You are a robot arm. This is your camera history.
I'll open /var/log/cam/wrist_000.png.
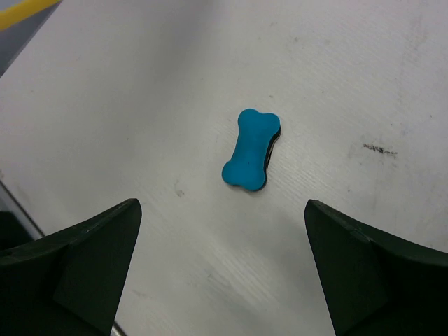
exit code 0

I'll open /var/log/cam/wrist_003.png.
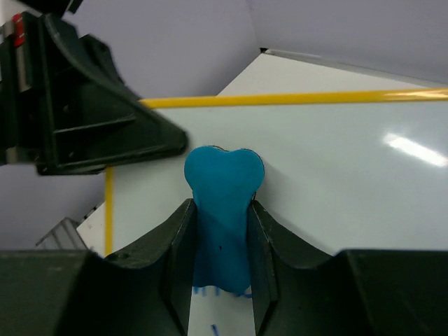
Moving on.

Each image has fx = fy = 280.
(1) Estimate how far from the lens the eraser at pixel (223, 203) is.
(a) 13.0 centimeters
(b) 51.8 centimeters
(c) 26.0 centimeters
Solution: a
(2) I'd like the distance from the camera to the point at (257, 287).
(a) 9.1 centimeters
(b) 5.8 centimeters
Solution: a
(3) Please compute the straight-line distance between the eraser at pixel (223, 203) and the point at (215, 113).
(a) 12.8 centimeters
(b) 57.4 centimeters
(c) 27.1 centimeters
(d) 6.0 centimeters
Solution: d
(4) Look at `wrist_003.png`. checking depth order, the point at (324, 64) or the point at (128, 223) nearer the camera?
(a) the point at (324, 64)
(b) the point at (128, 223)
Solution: b
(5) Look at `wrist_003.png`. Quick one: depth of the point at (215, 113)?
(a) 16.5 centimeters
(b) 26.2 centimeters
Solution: a
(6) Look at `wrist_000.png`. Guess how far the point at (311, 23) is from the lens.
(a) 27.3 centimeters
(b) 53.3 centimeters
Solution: a
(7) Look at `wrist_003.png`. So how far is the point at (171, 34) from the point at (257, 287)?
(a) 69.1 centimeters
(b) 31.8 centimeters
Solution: a
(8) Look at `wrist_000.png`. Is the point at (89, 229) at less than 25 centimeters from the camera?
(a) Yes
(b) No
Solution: a
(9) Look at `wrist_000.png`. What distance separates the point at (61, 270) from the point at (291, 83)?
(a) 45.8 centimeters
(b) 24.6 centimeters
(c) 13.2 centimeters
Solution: b
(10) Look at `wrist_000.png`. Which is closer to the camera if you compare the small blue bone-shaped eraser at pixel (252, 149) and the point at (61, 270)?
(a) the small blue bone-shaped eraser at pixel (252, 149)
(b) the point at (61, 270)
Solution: b
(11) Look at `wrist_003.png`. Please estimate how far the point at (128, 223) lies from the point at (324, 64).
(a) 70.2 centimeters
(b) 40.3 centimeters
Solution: a
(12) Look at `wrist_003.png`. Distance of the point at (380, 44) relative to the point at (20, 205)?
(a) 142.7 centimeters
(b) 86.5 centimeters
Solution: b
